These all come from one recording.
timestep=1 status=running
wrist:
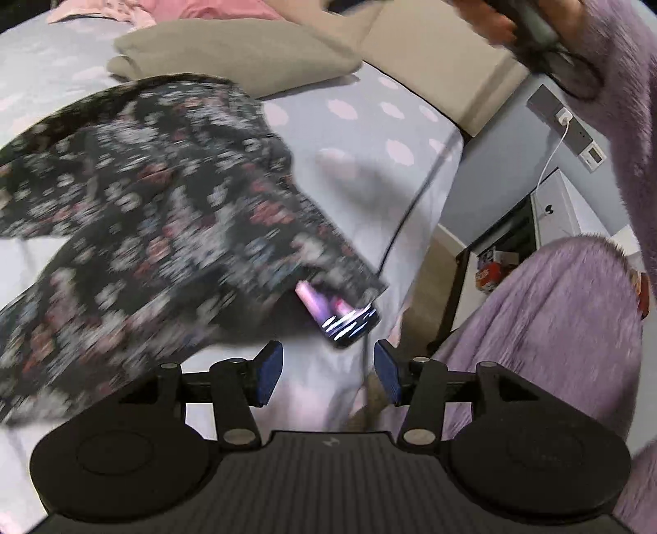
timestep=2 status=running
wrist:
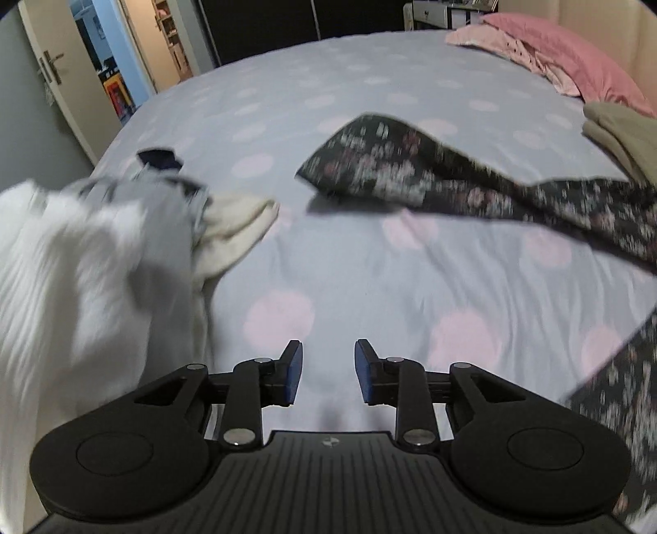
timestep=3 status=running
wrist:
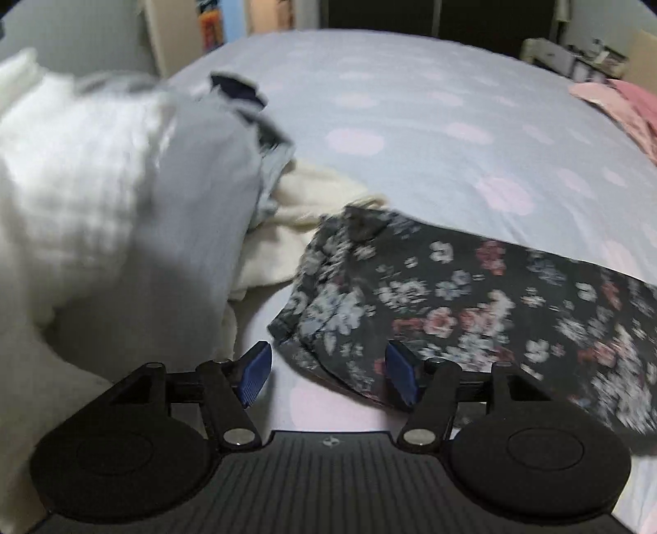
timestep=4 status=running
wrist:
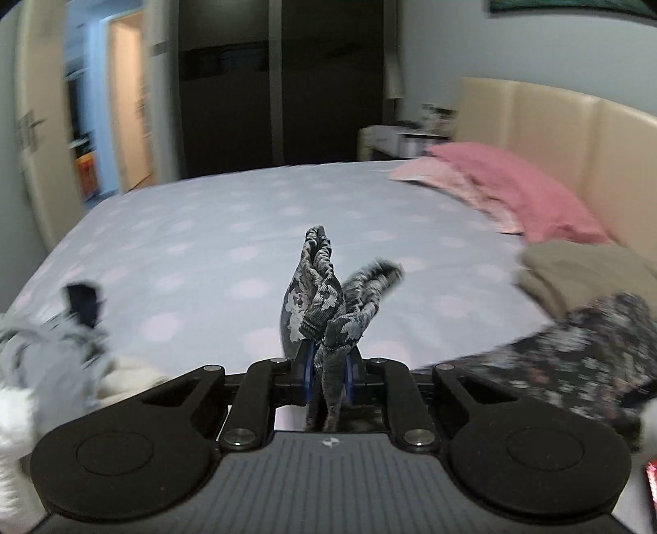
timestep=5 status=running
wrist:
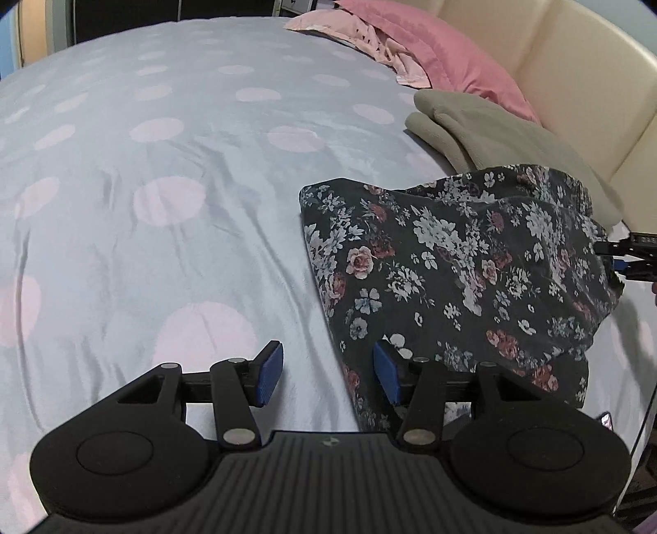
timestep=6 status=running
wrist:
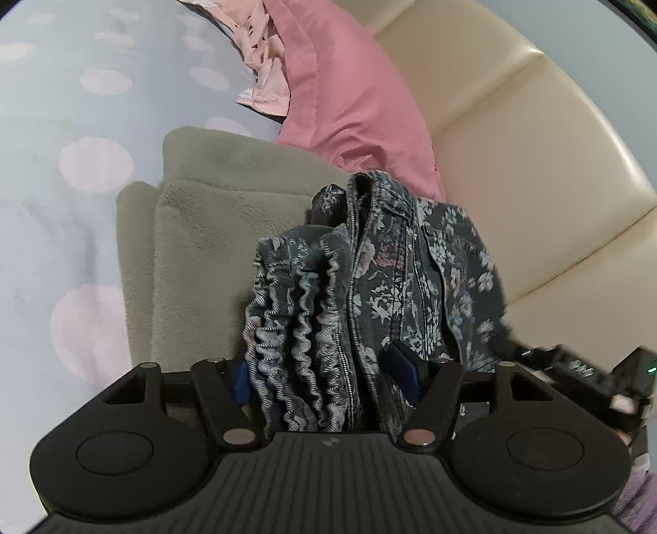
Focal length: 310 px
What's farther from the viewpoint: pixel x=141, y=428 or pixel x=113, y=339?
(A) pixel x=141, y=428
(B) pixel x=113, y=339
(B) pixel x=113, y=339
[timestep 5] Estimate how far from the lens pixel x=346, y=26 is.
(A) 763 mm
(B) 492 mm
(A) 763 mm
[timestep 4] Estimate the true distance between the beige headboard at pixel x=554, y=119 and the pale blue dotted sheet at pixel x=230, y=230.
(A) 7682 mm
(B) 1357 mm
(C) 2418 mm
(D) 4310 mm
(B) 1357 mm
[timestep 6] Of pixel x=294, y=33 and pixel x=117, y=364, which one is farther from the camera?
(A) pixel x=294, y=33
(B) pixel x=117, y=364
(A) pixel x=294, y=33
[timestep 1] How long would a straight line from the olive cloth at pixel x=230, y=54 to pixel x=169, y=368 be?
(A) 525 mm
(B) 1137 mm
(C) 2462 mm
(A) 525 mm
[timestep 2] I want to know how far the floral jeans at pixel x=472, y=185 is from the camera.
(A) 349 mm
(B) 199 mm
(A) 349 mm
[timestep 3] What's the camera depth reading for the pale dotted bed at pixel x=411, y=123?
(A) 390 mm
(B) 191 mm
(A) 390 mm
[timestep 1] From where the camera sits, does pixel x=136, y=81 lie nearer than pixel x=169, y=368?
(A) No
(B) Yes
(A) No
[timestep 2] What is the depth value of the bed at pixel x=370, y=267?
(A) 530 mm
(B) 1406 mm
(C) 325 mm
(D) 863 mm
(C) 325 mm
